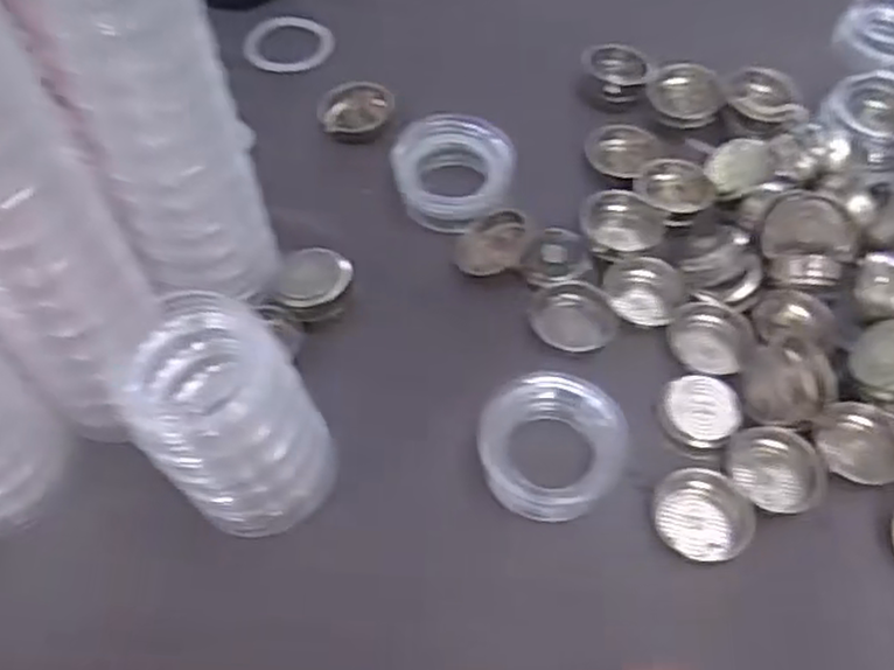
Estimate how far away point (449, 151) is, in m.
0.490
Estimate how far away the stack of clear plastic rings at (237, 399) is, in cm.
37.1
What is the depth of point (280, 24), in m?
0.590
